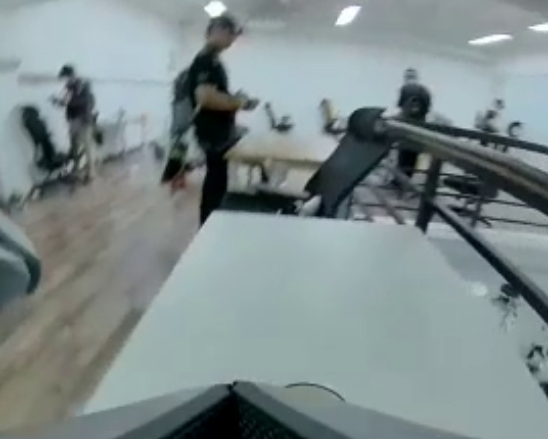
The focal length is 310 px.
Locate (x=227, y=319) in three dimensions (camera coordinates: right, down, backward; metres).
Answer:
(-0.071, 0.158, -0.463)

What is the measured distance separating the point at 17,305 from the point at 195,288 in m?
1.70

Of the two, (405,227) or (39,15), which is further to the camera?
(39,15)

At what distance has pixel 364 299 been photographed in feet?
1.75

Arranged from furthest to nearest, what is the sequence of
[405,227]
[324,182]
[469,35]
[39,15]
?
[469,35] > [39,15] > [324,182] > [405,227]

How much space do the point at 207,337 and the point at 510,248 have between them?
3.21m

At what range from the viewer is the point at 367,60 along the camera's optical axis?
216.16 inches

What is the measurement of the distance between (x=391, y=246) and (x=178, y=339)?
1.753ft

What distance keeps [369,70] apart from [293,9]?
180.1 centimetres

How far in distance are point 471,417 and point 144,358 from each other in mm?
430

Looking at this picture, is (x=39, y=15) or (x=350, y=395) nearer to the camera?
(x=350, y=395)

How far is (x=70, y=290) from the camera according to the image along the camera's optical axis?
5.393 ft

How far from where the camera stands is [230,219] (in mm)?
825

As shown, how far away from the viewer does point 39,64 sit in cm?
292.8

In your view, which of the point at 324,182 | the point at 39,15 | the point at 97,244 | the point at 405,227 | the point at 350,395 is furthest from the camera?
the point at 39,15

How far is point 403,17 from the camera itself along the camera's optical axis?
497.6cm

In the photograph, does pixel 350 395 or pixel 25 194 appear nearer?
pixel 350 395

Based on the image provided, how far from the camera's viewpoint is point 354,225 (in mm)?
831

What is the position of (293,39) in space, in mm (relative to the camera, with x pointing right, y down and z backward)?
(411, -3342, -5347)

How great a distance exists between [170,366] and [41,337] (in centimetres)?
144.0

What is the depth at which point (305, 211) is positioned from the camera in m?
1.48

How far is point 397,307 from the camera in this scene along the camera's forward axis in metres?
0.51

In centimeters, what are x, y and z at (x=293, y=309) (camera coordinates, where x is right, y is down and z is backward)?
(3.4, 14.9, -49.8)
